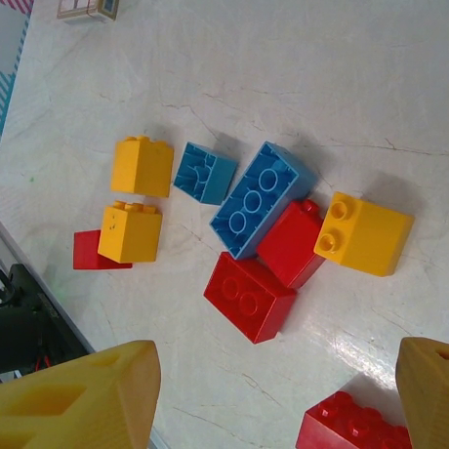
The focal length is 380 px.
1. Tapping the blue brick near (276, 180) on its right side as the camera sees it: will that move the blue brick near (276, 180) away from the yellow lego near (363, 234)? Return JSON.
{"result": "yes"}
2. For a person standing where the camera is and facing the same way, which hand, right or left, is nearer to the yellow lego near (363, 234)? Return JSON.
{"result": "right"}
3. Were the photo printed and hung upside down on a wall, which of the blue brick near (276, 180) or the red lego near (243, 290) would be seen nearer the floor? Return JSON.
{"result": "the blue brick"}
